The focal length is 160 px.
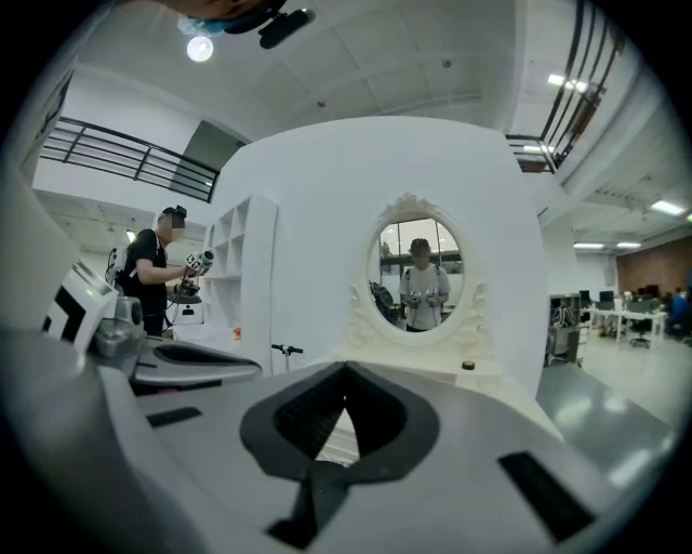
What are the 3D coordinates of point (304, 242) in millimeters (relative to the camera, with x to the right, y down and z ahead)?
(-300, -236, 1050)

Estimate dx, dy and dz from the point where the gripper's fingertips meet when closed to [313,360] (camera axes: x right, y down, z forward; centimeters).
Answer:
(-21.7, 45.7, 82.3)

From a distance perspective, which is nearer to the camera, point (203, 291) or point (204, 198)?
point (203, 291)

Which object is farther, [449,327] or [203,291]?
[203,291]

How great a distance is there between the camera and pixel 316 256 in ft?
3.240

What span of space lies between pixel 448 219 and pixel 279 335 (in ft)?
4.114

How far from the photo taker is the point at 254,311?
3.432ft

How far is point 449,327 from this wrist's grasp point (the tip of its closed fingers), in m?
0.673

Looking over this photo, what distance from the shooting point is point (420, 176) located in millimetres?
730

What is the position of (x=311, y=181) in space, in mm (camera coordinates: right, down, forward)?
(-274, -712, 1075)

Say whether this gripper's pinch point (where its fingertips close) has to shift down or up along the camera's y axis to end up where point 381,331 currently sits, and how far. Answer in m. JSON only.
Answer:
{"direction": "down", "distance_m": 0.199}

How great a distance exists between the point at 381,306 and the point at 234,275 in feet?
3.342

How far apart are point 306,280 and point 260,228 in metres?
0.558

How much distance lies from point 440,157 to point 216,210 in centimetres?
289.5

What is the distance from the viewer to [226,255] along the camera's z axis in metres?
1.267

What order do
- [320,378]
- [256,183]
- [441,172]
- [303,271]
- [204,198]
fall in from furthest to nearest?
[204,198] → [256,183] → [303,271] → [441,172] → [320,378]

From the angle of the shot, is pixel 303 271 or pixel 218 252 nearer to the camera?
pixel 303 271

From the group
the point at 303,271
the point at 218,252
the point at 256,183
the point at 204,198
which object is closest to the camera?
the point at 303,271

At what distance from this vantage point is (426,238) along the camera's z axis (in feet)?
2.352

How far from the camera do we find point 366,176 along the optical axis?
0.872 meters

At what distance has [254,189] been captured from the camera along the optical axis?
148.1 centimetres

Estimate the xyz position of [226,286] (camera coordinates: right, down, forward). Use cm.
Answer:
(-119.8, 7.8, 137.0)

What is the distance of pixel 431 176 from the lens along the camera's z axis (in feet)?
2.304

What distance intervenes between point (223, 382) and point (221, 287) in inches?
66.49

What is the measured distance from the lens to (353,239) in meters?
0.875

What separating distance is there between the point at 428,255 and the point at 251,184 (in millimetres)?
1945

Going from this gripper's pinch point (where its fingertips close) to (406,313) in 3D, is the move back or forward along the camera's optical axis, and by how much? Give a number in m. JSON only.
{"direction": "forward", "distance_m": 0.635}
